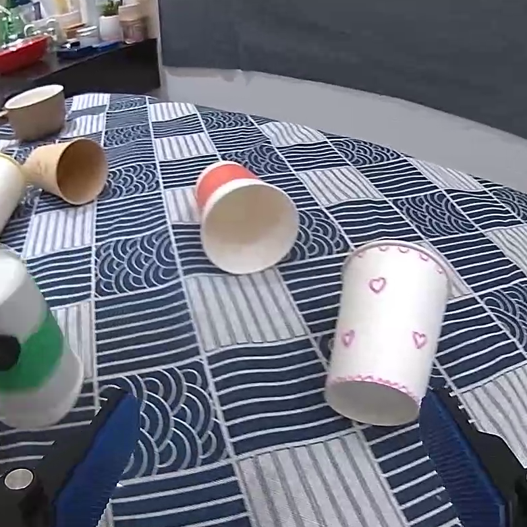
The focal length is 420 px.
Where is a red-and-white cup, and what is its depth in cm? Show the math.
Position in the image: (247, 218)
Opposite edges: (200, 221), (296, 209)
Span in pixels = √((296 − 200)² + (221 − 209)²) = 97 px
True span ≈ 7.2 cm
Depth = focal length × true span ÷ span in pixels = 420 × 7.2 ÷ 97 = 31.2 cm
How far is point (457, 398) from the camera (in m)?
0.240
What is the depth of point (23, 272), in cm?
18.7
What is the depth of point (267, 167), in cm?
45.8
